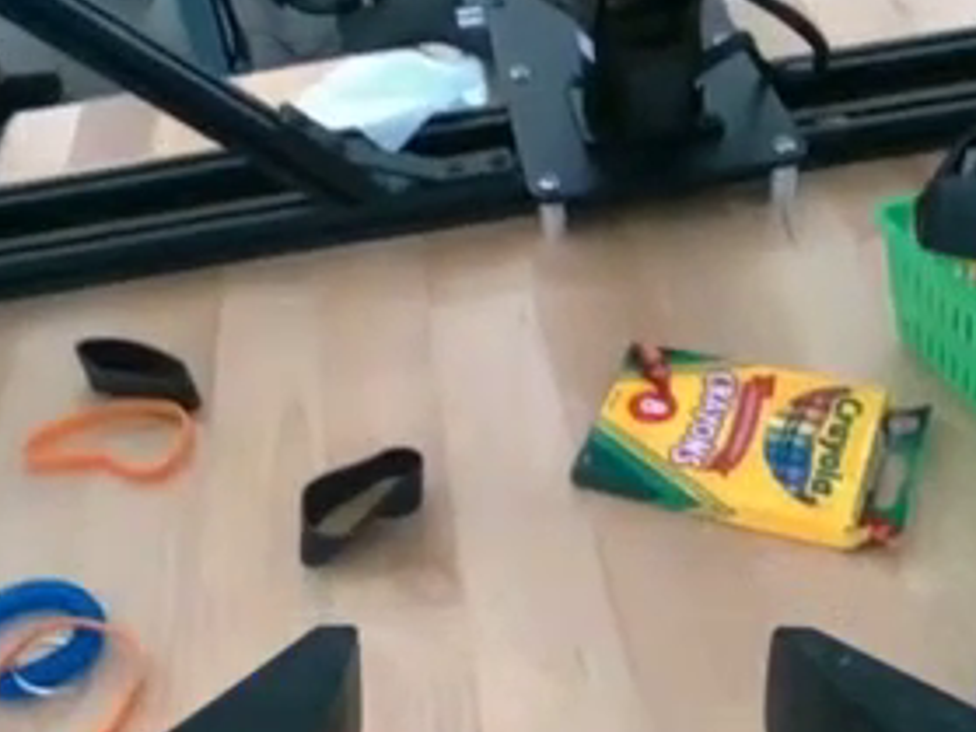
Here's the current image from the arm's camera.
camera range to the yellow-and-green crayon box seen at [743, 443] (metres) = 0.403
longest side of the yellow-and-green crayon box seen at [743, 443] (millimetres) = 111
